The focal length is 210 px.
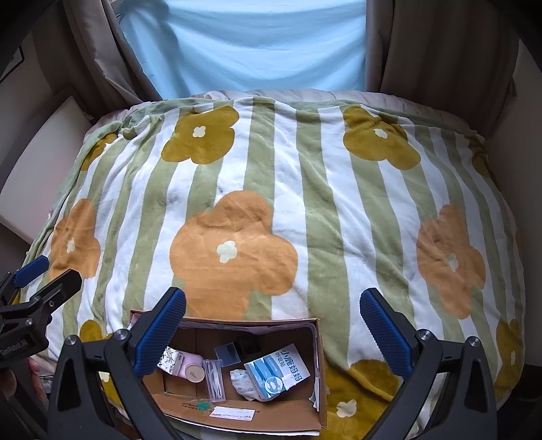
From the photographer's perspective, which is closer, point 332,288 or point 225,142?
point 332,288

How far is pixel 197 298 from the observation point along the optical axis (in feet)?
1.255

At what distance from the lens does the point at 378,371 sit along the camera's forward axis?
244 millimetres

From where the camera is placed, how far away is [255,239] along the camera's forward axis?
425 mm

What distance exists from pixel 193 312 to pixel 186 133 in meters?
0.573

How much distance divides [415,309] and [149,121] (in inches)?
41.16

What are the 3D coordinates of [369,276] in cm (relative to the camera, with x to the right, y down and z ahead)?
(18.4, 9.7, 34.2)

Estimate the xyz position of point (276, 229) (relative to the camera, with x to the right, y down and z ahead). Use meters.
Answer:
(0.016, 0.012, 0.426)

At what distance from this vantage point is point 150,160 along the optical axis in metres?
0.600

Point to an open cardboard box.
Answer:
[278,411]

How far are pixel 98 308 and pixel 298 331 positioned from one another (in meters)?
0.525

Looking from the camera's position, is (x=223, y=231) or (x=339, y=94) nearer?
(x=223, y=231)

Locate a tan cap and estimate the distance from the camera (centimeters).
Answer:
[191,369], 28.0 centimeters

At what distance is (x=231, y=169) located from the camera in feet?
1.728

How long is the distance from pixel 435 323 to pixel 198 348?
44.7 centimetres

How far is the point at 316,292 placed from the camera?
13.68 inches

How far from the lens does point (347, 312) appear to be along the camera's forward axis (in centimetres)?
31.7

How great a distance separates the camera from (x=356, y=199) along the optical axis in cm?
42.5

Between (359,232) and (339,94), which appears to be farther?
(339,94)
